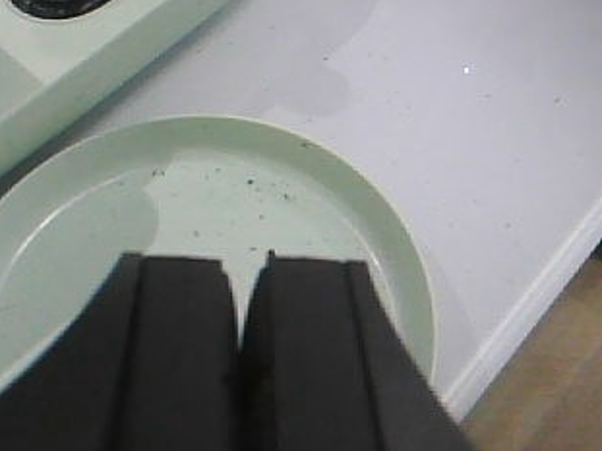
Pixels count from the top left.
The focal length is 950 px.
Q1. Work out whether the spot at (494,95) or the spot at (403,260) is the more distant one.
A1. the spot at (494,95)

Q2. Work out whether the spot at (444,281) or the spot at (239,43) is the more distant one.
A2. the spot at (239,43)

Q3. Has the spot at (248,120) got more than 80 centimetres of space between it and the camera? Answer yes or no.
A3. no

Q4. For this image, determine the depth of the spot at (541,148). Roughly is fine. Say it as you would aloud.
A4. forty-three centimetres

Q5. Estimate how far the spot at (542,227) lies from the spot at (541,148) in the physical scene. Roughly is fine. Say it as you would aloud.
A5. four centimetres

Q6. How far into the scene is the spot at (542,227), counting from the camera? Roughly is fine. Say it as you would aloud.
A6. forty-one centimetres

